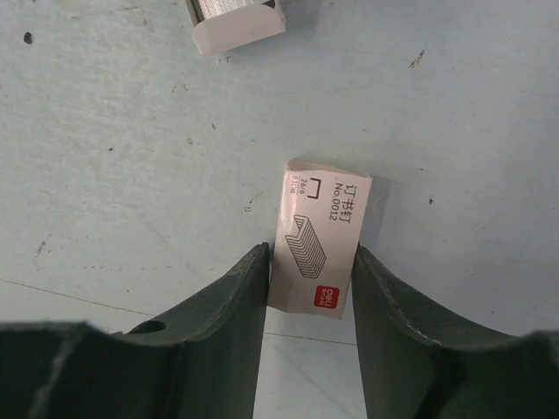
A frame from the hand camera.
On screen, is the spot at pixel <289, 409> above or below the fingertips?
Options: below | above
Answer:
below
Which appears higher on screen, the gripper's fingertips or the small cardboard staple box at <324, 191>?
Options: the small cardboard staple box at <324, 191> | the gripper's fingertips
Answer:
the small cardboard staple box at <324, 191>
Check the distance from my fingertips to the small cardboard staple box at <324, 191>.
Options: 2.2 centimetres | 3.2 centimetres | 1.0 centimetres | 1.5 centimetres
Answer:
3.2 centimetres
